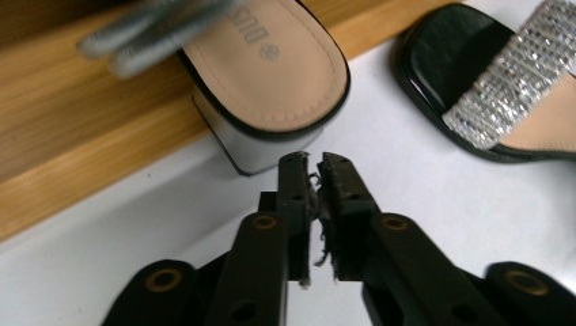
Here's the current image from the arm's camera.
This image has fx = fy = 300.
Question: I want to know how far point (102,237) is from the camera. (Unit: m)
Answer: Around 0.136 metres

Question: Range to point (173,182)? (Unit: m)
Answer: Around 0.146 metres

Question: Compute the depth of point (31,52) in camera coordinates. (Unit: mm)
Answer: Around 141 millimetres

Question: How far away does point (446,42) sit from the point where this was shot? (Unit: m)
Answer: Around 0.177 metres

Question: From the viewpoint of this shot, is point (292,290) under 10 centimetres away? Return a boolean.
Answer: False

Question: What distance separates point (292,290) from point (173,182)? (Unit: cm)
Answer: Around 8.1 centimetres

